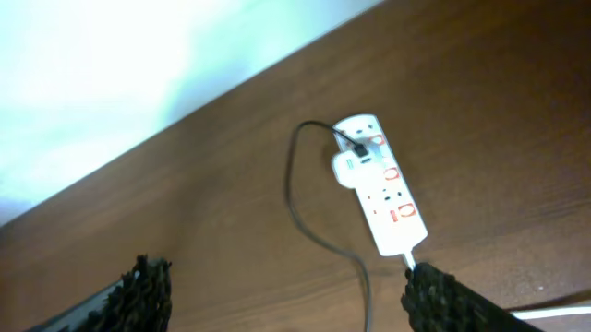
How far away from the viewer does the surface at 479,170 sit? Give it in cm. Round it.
39 cm
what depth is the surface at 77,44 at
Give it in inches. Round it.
17 in
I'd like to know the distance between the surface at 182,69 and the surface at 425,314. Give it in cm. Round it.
55 cm
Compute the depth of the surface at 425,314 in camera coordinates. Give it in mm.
85 mm
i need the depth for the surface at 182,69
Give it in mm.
530 mm
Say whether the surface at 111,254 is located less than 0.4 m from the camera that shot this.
nope
